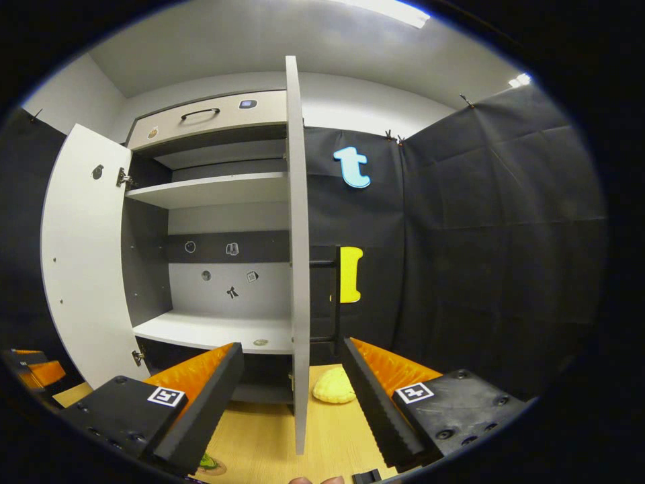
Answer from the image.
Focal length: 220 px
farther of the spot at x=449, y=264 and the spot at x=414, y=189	spot at x=414, y=189
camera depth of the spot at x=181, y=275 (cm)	67.2
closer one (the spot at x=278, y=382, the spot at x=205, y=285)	spot at x=278, y=382
